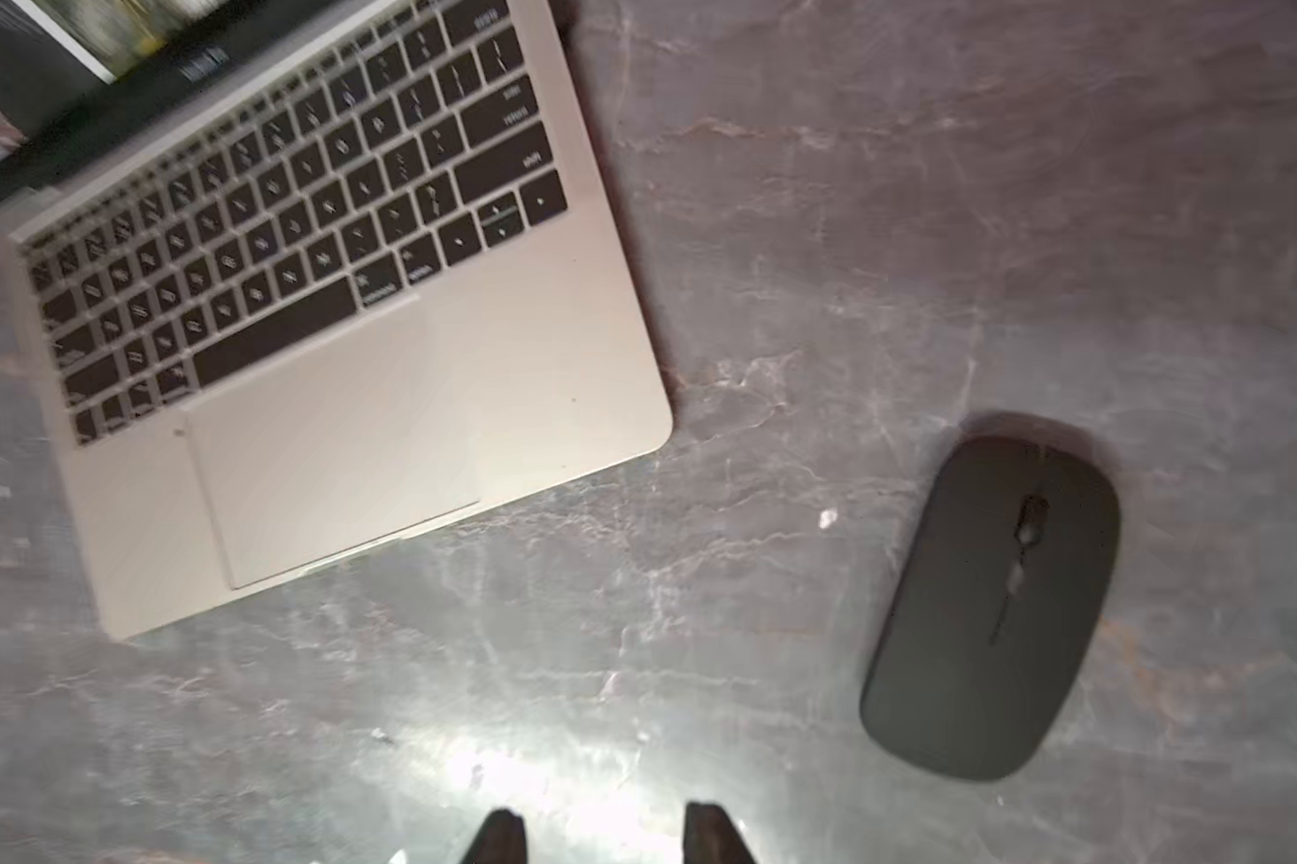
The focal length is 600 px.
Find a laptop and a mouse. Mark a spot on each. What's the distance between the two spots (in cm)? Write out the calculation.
Laptop: pixel (286, 181), depth ~ 26.9 cm
Mouse: pixel (1018, 531), depth ~ 20.2 cm
Difference across the image ~ 31.9 cm
Depth difference = 26.9 - 20.2 = 6.7 cm
Total distance = sqrt(difference across the image**2 + depth difference**2) = sqrt(31.9**2 + 6.7**2) = 32.6 cm
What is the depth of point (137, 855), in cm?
32.6
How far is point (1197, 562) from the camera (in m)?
0.20
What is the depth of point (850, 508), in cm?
22.5
